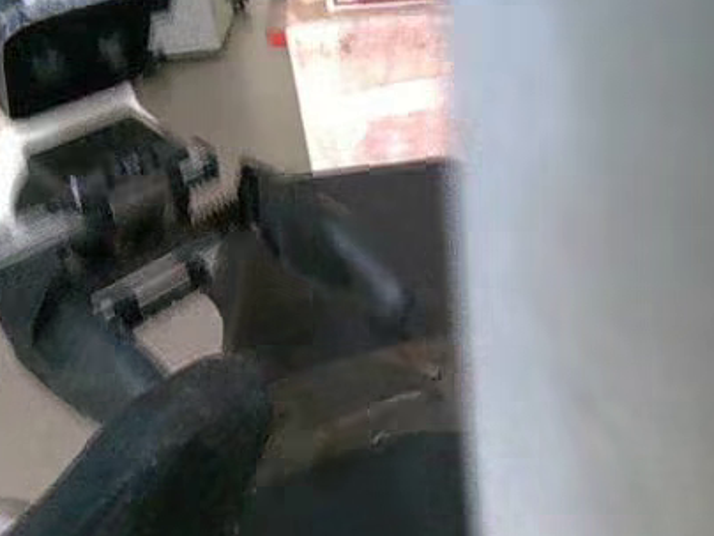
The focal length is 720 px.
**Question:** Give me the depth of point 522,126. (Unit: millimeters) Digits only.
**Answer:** 61

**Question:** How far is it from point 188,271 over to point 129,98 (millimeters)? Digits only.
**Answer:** 50

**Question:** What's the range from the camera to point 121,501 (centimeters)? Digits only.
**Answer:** 7.1

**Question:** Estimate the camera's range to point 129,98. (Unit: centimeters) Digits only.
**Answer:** 20.1

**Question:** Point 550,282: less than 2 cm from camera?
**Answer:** No.

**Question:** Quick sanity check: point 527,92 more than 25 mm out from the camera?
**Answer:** Yes.

